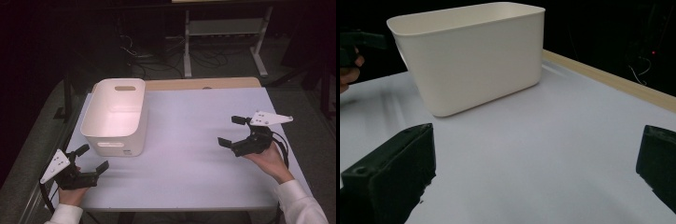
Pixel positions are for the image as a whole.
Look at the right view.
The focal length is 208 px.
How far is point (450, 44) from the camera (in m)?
0.301
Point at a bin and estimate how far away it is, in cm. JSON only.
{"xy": [470, 57], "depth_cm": 32.9}
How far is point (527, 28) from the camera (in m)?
0.360
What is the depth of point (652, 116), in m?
0.334
